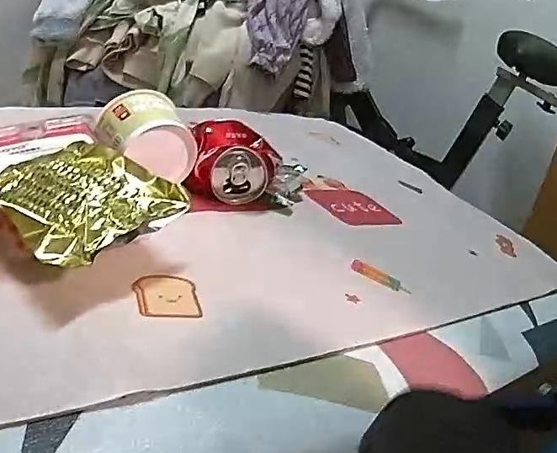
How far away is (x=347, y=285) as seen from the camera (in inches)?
15.63

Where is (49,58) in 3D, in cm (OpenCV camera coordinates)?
(-52.2, -43.6, 114.0)

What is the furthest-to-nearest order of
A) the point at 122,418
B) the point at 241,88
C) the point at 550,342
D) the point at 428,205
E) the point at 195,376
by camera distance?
the point at 241,88
the point at 428,205
the point at 550,342
the point at 195,376
the point at 122,418

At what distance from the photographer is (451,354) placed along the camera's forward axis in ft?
1.198

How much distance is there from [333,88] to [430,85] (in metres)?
0.546

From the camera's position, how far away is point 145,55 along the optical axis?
3.259ft

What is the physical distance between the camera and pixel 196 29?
999mm

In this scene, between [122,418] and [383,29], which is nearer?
[122,418]

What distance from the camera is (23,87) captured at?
119.0 centimetres

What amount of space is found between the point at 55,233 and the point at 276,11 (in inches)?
35.07

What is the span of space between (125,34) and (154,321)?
0.876 meters

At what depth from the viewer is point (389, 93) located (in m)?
1.704

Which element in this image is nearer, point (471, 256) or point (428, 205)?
point (471, 256)

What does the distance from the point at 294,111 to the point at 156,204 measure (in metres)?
0.922

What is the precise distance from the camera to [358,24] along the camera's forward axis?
1.193 meters

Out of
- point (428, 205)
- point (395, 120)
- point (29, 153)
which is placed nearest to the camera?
point (29, 153)

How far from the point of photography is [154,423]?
0.738 feet

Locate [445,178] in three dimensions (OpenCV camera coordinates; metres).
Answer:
(0.462, -0.147, 1.374)

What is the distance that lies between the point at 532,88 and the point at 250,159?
1.061m

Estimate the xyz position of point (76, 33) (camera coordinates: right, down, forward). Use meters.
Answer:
(-0.430, -0.470, 1.090)

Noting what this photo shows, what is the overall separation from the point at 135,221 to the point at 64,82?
983 mm

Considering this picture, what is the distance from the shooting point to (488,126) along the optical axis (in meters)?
1.275

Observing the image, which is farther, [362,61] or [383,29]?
[383,29]
